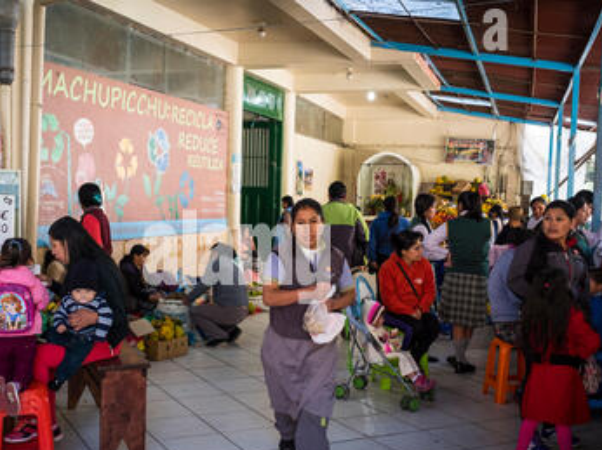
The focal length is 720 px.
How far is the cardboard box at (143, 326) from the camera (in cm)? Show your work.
Endpoints: (129, 328), (154, 328)
True size ~ 23.7 cm
Size in the image = 154 - 129 = 25 px
Depth = focal length * true size / size in the image = 720 * 23.7 / 25 = 682.6 cm
